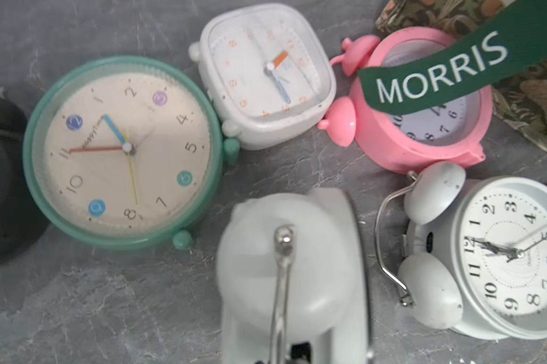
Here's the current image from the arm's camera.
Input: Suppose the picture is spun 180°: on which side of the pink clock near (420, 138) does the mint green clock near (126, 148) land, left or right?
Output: right
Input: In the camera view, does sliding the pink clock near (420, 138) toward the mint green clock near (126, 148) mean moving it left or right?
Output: left
